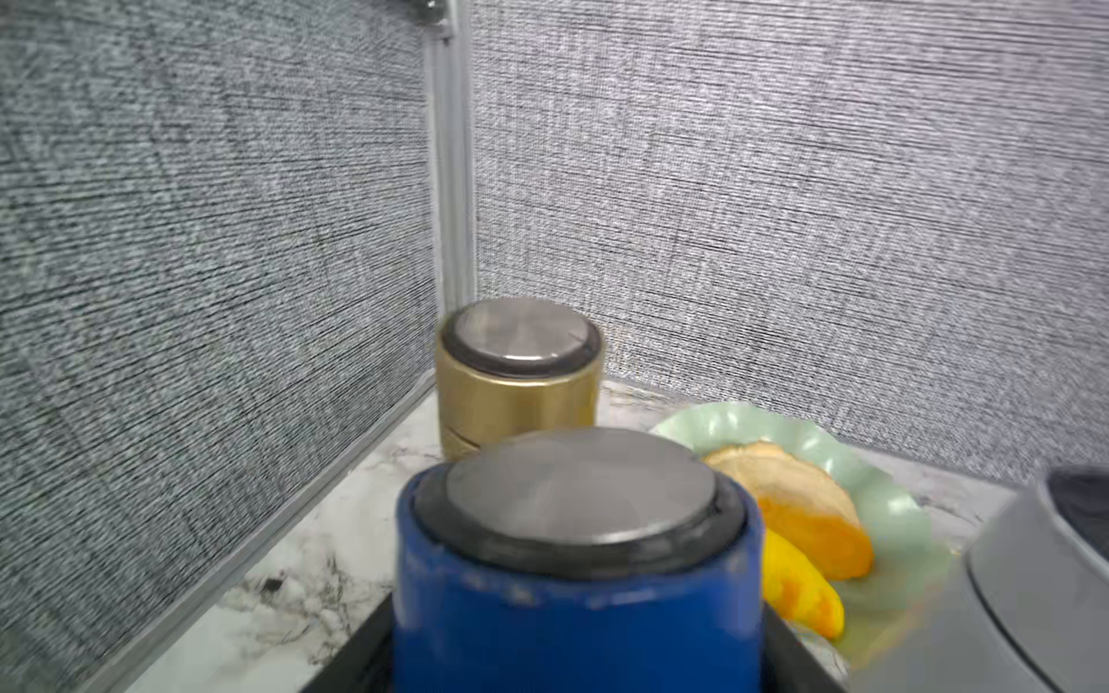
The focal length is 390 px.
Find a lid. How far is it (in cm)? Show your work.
Pixel: (517, 338)
Opposite edges: (443, 337), (600, 337)
Size in pixels = 600 − 443 = 157 px
Actual size ≈ 5.6 cm
Depth = focal length × actual size / size in pixels = 390 × 5.6 / 157 = 13.9 cm
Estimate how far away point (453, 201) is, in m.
0.502
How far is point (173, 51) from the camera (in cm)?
23.0
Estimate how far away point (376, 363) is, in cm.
46.6
